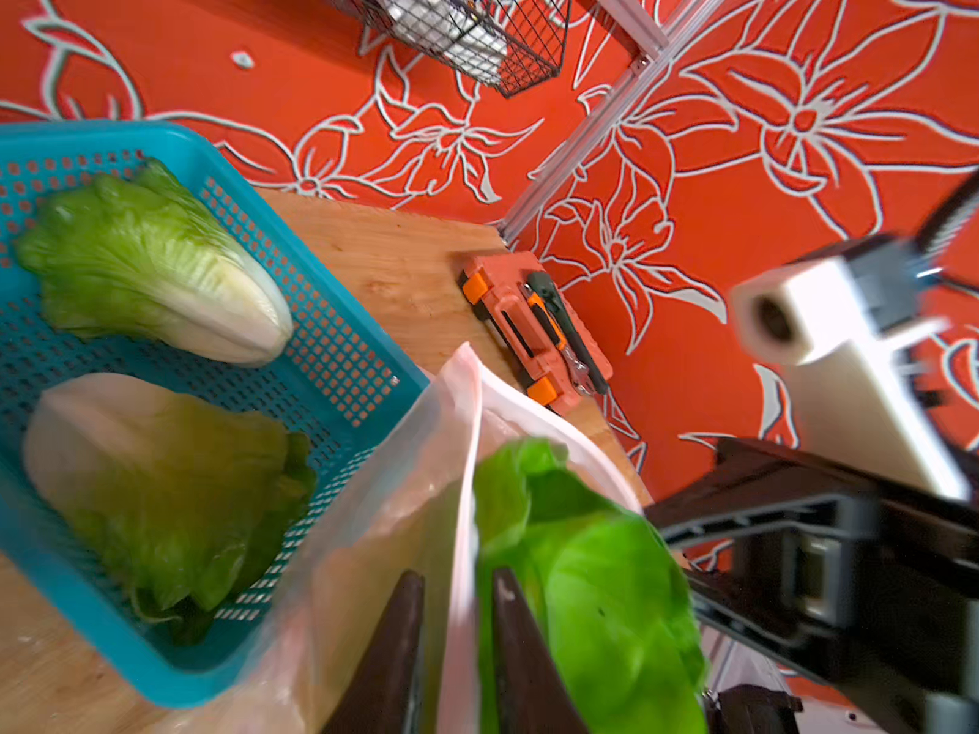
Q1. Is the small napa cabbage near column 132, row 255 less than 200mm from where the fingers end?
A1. no

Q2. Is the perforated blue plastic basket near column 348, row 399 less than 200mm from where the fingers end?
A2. no

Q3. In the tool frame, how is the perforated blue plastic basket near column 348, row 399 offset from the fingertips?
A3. left 107mm / down 137mm / forward 290mm

